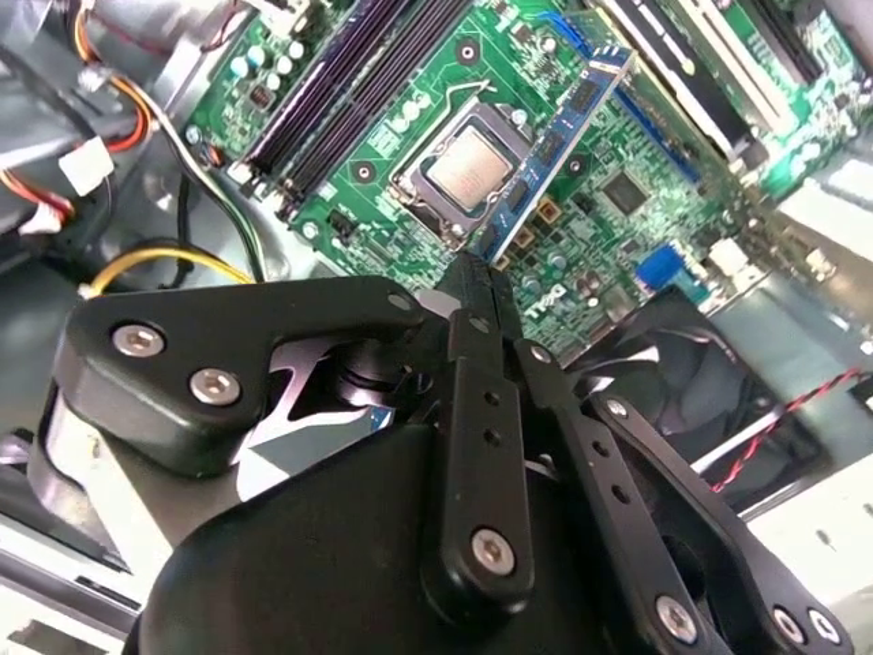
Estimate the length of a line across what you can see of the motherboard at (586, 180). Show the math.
Actual size ≈ 28.2 cm
Edge pixels: (233, 180), (801, 180)
Size in the image = 801 − 233 = 568 px
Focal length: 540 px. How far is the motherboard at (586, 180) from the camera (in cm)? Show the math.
Depth = focal length × actual size ÷ size in the image = 540 × 28.2 ÷ 568 = 26.8 cm
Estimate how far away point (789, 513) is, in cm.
16.5
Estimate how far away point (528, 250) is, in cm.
29.3
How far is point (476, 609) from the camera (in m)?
0.061
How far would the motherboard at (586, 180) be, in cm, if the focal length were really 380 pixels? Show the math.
Depth = focal length × actual size ÷ size in the image = 380 × 28.2 ÷ 568 = 18.9 cm
